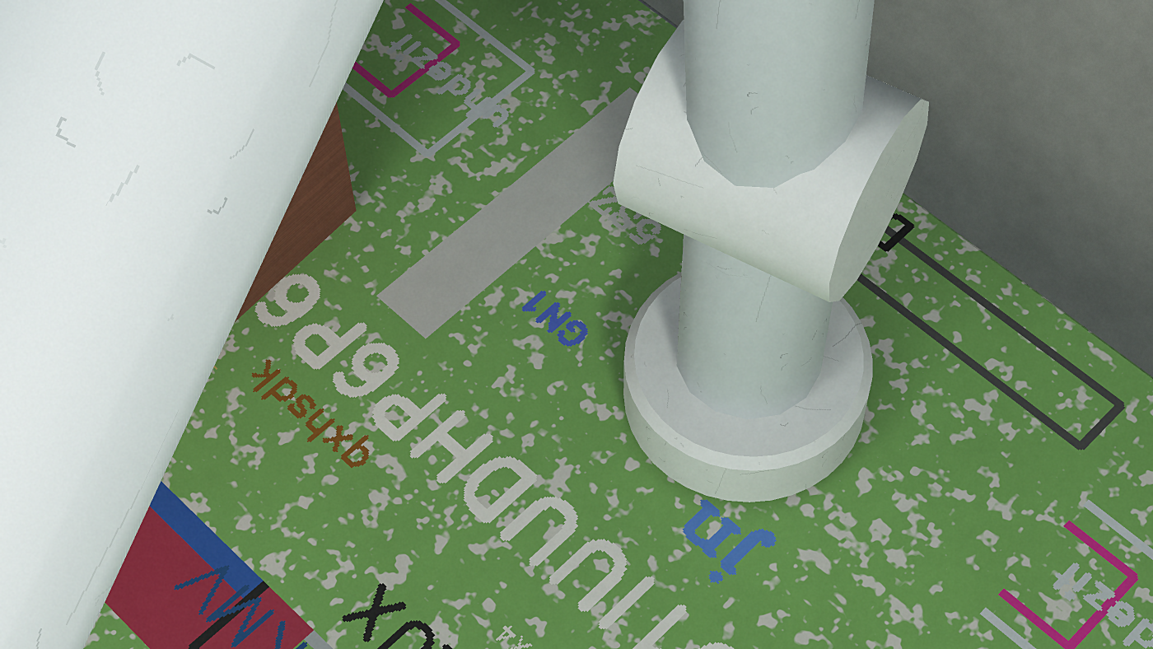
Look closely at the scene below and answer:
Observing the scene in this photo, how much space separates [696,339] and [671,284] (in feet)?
0.218

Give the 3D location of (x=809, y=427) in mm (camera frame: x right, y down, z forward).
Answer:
(91, 40, 813)

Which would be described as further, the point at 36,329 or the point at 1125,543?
the point at 1125,543

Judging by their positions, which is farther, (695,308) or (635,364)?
(635,364)

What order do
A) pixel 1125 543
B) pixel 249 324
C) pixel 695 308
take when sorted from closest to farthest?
pixel 695 308
pixel 1125 543
pixel 249 324

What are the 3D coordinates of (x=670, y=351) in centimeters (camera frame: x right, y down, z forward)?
(3.8, 1.1, 83.2)

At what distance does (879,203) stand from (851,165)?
0.040 metres

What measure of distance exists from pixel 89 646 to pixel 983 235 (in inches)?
34.49

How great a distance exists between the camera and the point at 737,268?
2.390ft

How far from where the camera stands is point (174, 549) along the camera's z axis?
82.8 centimetres

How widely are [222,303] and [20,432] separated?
0.034 meters

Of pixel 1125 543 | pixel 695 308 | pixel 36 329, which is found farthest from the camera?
pixel 1125 543

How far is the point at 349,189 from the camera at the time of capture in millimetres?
897

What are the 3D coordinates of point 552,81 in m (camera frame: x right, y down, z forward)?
(-0.011, -0.111, 0.948)

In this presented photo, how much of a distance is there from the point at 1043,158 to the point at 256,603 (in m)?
0.763

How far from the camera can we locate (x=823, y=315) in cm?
77.6

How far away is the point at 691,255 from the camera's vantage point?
74.9 centimetres

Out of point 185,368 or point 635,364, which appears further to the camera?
point 635,364

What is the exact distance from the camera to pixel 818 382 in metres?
0.823

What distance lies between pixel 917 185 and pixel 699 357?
0.776 meters

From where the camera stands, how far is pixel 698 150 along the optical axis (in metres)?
0.686

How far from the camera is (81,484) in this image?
26.8cm

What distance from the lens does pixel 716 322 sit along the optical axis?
0.764m
